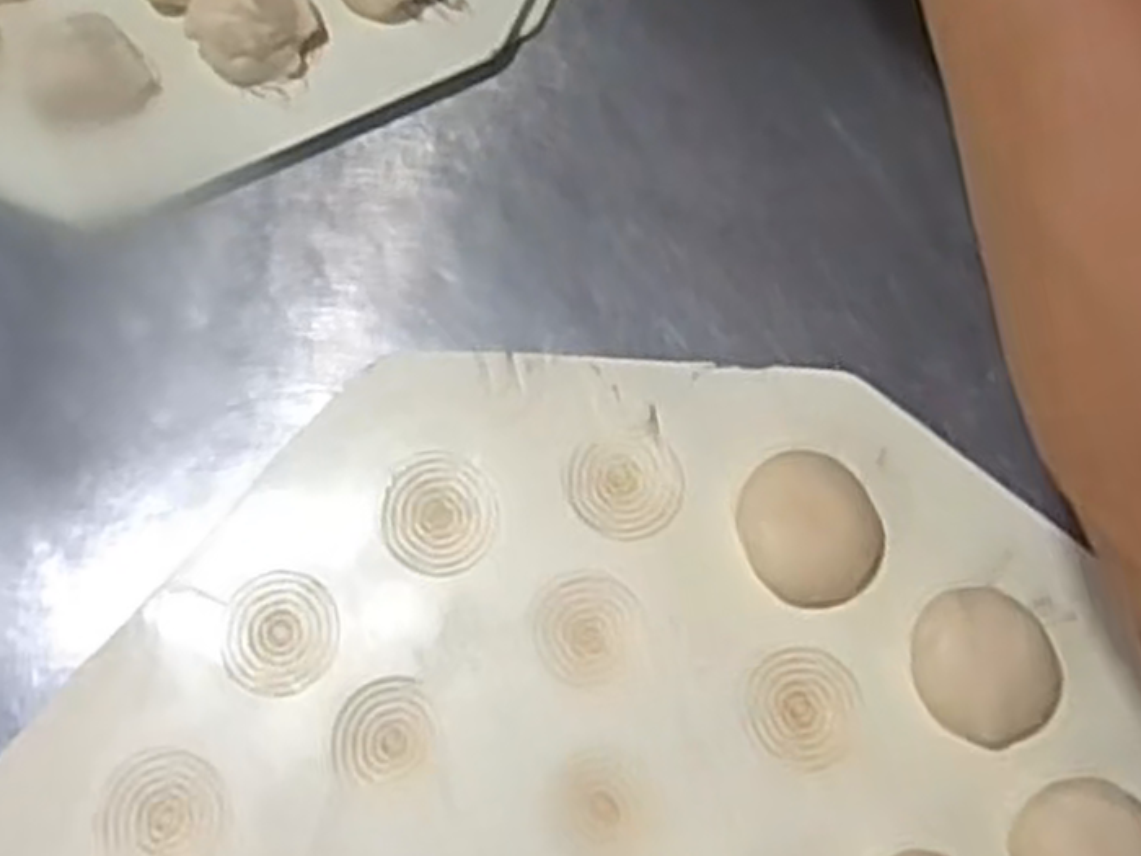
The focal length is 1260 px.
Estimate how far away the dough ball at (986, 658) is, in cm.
42.7
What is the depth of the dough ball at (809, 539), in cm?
45.1
